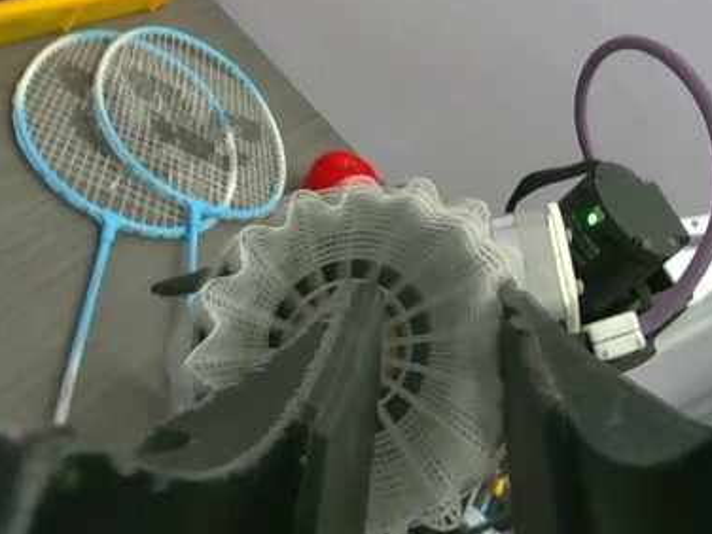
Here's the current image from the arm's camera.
the white shuttlecock at (432, 258) depth:
15.0cm
